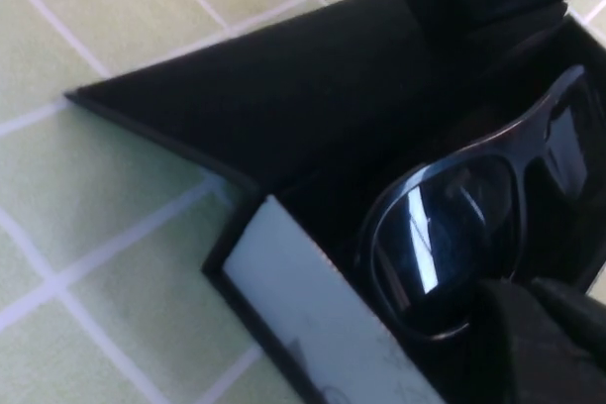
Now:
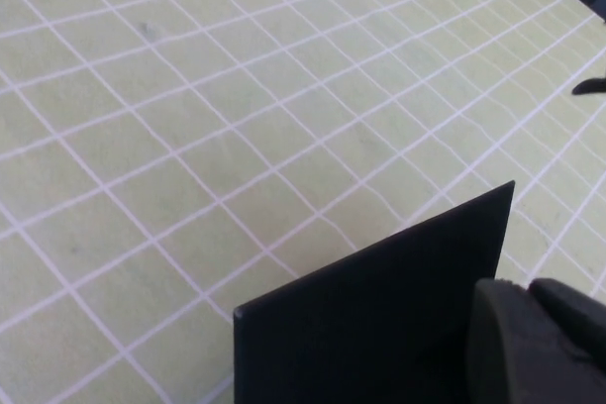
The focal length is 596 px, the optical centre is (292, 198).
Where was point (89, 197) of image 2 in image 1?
out of view
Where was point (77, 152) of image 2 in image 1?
out of view
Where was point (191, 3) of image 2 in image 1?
out of view
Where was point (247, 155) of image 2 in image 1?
out of view
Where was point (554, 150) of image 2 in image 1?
out of view
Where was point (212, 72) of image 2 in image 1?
out of view
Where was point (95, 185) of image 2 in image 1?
out of view
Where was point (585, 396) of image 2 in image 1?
on the gripper
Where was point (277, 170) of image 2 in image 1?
out of view
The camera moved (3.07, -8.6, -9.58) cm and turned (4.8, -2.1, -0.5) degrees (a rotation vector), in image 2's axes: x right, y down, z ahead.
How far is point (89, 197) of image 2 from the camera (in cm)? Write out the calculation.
Match in image 1: out of view, so can't triangulate
Estimated depth ≈ 30.5 cm
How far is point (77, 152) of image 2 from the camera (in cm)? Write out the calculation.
Match in image 1: out of view, so can't triangulate
Estimated depth ≈ 32.1 cm
